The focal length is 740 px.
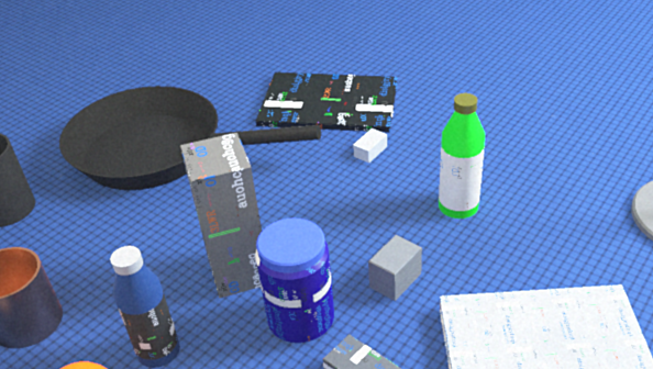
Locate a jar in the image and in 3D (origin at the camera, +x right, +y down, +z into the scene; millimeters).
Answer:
(295, 279), at (-34, 103, 808)

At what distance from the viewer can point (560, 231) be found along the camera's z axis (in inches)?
39.36

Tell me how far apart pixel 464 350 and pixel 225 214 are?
315mm

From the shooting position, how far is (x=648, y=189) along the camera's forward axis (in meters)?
1.03

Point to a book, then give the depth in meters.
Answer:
(546,350), 0.820 meters

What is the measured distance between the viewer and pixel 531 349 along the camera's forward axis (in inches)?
32.39

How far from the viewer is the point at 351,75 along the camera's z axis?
1.32 m

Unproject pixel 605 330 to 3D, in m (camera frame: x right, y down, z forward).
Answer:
(0.322, 0.168, 0.836)

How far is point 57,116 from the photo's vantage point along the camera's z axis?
4.237 feet

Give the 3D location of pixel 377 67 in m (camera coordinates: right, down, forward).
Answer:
(0.093, -0.213, 1.354)

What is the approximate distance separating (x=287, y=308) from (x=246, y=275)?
0.12 meters

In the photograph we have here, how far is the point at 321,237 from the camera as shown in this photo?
82.5 cm

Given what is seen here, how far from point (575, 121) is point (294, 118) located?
18.10 inches

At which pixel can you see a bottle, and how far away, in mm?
(143, 309), 810 mm

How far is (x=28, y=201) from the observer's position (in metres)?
1.09

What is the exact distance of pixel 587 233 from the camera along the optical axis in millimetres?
993
